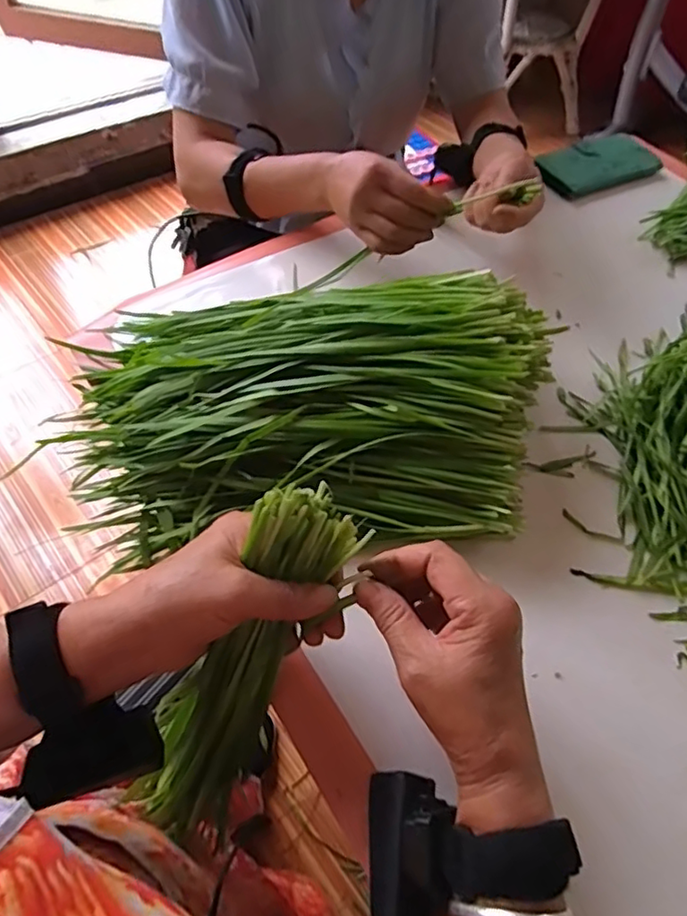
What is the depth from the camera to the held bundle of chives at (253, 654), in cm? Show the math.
Edge pixels: (328, 488), (161, 830)
Real size parallel to the image plane ≈ 22.3 cm
Apparent size = √((328 − 161)² + (830 − 488)²) = 381 px
Focal length ≈ 590 px
Depth = focal length × real size ÷ apparent size = 590 × 22.3 ÷ 381 = 34.5 cm
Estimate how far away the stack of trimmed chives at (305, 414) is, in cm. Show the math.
Edge pixels: (54, 420), (552, 375)
Real size parallel to the image plane ≈ 37.1 cm
Apparent size = √((552 − 54)² + (420 − 375)²) = 500 px
Depth = focal length × real size ÷ apparent size = 590 × 37.1 ÷ 500 = 43.8 cm
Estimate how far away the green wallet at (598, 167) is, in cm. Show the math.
Edge pixels: (543, 181), (647, 149)
Real size parallel to the image plane ≈ 13.7 cm
Apparent size = √((647 − 543)² + (181 − 149)²) = 109 px
Depth = focal length × real size ÷ apparent size = 590 × 13.7 ÷ 109 = 74.2 cm
